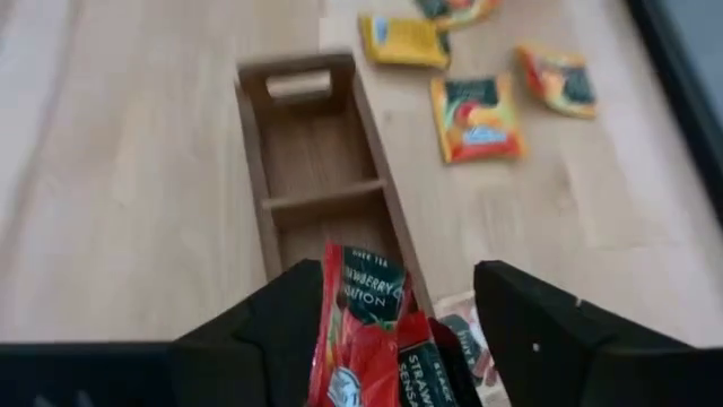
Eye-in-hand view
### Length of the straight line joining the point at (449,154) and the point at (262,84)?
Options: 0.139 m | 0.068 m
0.139 m

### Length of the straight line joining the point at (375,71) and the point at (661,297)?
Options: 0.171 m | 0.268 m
0.268 m

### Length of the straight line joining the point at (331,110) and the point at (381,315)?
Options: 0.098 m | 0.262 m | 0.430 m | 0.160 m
0.160 m

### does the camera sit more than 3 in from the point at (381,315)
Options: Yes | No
Yes

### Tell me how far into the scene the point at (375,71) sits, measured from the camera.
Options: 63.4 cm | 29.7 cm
29.7 cm

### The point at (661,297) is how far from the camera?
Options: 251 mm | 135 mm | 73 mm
251 mm

